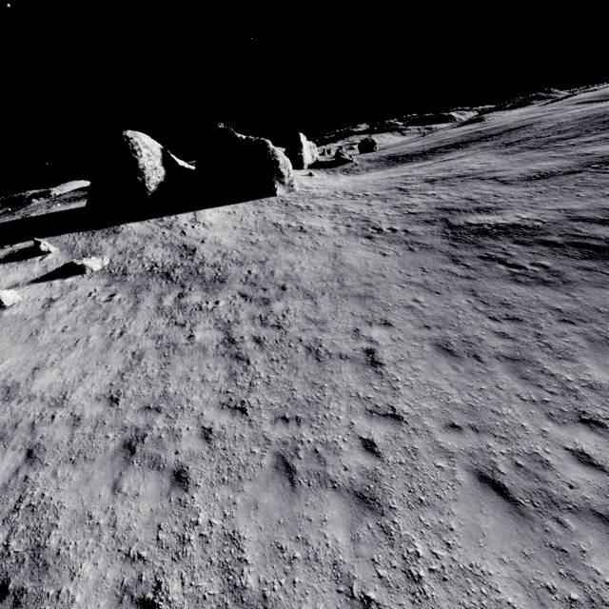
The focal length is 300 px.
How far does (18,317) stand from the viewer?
1401 centimetres

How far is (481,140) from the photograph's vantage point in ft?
189

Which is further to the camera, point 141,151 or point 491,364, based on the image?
point 141,151

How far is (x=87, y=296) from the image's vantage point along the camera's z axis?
1567 cm

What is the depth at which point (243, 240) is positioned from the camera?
21.7 meters

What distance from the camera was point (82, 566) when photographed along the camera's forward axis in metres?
5.57

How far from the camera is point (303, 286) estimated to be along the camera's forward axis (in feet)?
48.2

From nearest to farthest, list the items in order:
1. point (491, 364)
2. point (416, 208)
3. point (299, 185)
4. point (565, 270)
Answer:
point (491, 364) < point (565, 270) < point (416, 208) < point (299, 185)

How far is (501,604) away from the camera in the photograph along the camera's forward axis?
4430mm

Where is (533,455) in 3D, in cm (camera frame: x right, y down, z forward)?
(466, 307, 620)

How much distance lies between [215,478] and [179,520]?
38.4 inches

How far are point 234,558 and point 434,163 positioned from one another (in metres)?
56.8

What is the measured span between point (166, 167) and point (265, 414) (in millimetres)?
27358

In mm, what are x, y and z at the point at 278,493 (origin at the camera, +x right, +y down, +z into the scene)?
(-543, 3923, 6324)

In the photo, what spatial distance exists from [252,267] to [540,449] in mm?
14505

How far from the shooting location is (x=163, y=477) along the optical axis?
274 inches

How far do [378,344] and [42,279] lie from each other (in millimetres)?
19032

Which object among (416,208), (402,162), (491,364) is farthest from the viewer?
(402,162)

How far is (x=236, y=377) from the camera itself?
380 inches

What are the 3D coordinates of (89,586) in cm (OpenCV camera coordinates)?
(-373, 490, 529)

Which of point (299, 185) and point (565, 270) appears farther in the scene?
point (299, 185)

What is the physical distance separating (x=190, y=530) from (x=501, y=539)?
18.4 ft

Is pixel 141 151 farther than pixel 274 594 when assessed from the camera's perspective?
Yes
